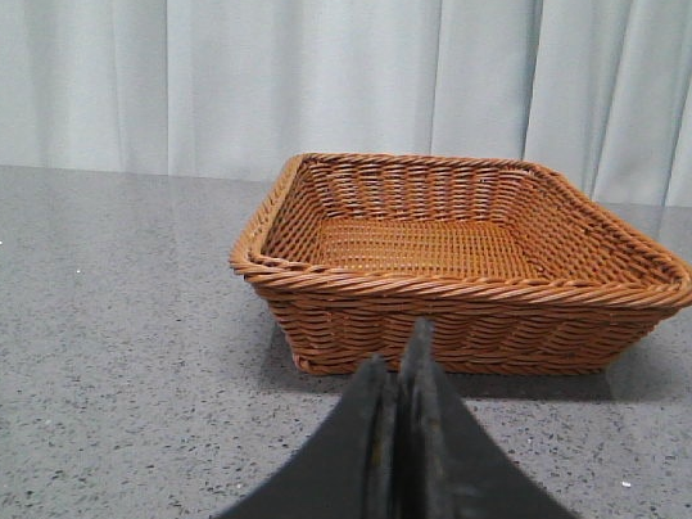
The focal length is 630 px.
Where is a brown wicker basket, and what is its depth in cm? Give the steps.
Pixel: (470, 321)
Endpoints: (230, 264), (687, 264)
Apparent size = 687 - 230 = 457 px
True size: about 24.0 cm
Depth = focal length * true size / apparent size = 630 * 24.0 / 457 = 33.1 cm
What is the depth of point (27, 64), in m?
0.725
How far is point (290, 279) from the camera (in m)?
0.285
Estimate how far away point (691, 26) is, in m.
0.751
